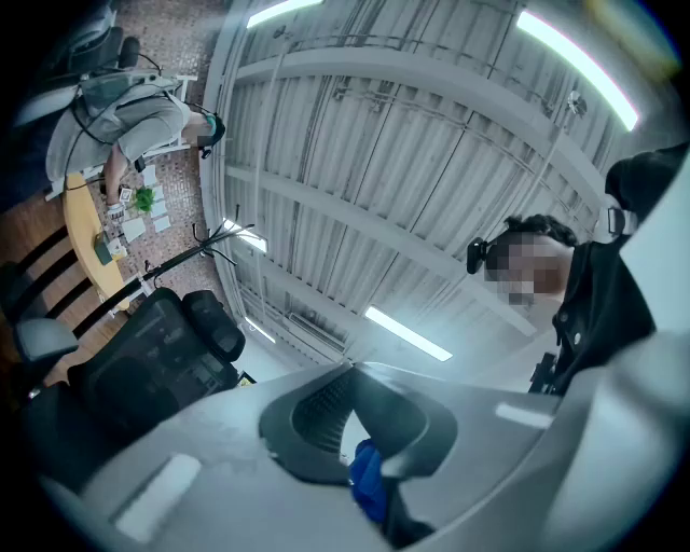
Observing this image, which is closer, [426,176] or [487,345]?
[426,176]

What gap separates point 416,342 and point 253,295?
3.70 meters

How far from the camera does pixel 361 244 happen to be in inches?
82.87

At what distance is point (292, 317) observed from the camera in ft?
10.80

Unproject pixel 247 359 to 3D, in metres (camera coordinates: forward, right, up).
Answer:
(3.987, -2.948, -2.304)

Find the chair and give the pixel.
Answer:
(151, 360)

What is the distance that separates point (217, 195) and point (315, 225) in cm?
200.2

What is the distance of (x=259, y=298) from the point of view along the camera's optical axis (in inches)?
145.02

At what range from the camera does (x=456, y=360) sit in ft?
7.87

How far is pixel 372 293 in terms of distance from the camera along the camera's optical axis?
8.053ft

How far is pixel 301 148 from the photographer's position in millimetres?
1714

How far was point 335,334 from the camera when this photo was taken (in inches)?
133.72

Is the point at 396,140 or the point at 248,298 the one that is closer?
the point at 396,140

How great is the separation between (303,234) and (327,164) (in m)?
1.09

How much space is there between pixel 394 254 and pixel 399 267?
19.1cm

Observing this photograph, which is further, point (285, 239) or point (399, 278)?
point (285, 239)

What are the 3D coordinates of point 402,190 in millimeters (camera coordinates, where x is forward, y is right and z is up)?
(1560, 565, 956)

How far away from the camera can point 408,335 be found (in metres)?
1.73
